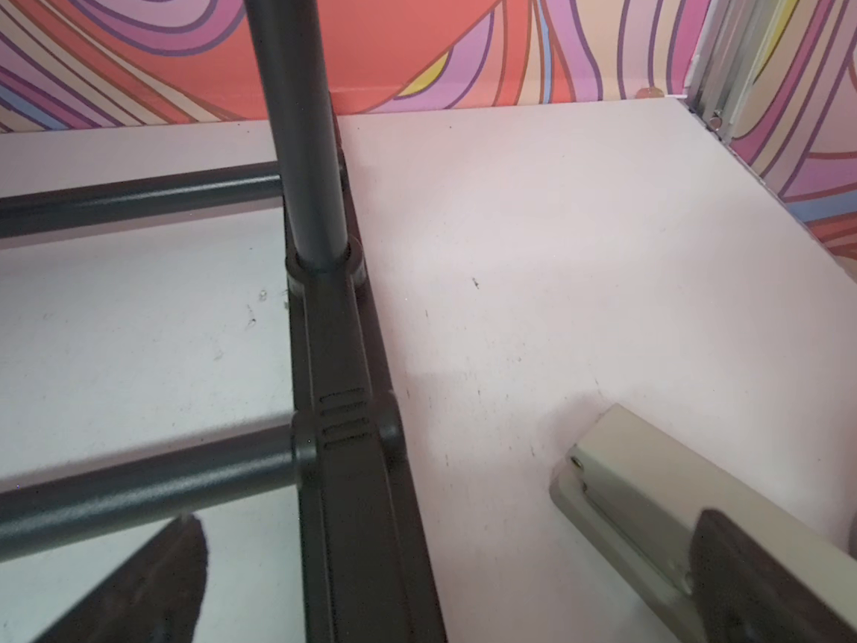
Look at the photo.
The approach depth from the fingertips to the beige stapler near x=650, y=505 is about 41 millimetres.
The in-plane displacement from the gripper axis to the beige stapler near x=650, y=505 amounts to 59 millimetres to the right and 43 millimetres down.
